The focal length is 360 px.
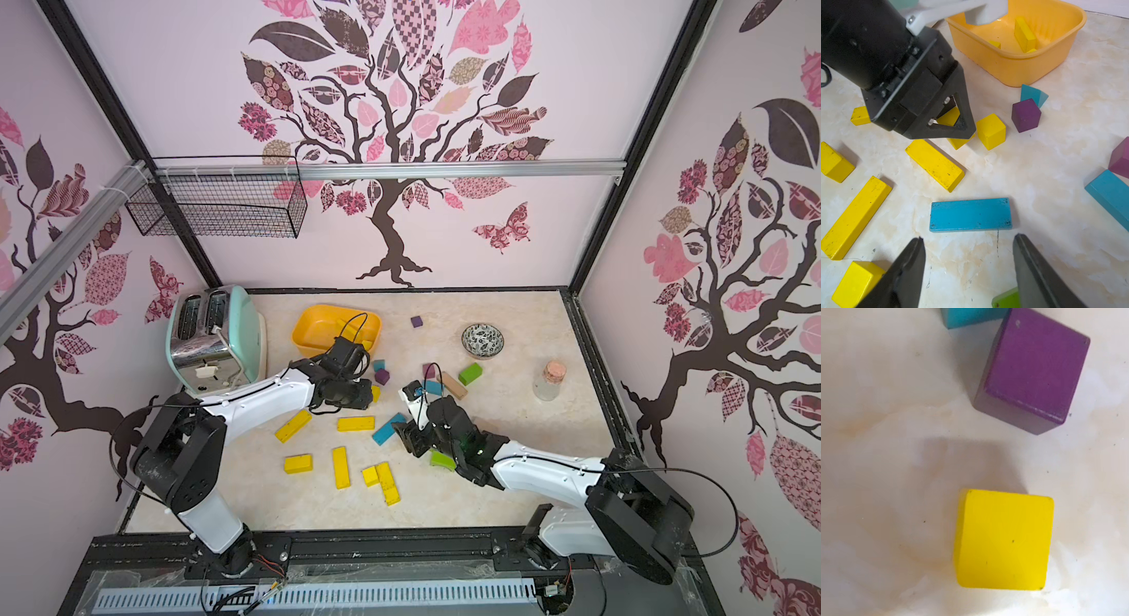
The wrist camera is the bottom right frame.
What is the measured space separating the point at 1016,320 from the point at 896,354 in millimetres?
50

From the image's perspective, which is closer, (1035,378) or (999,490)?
(1035,378)

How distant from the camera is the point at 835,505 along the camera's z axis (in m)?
0.138

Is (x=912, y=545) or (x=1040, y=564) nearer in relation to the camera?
(x=1040, y=564)

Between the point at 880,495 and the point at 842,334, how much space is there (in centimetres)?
5.7

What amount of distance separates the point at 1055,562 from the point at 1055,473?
0.036 meters

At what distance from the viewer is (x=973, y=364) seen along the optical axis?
0.485 feet

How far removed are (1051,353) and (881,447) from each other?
0.230ft

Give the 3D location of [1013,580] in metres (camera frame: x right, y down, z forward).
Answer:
(0.013, 0.037, 0.115)

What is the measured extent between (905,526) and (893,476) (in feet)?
0.062

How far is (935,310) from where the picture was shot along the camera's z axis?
0.147 metres

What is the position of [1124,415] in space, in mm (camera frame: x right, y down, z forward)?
(66, -19, 155)

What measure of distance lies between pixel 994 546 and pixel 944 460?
0.044 m

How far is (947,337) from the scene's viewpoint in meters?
0.147

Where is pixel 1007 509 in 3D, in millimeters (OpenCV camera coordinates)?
(11, 15, 116)

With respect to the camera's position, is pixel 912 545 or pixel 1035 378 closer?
pixel 1035 378

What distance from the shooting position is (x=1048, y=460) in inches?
5.89

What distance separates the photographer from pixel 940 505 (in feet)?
0.468

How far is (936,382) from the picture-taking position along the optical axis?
0.145 m

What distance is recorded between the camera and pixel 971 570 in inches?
4.45

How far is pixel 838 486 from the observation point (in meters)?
0.138
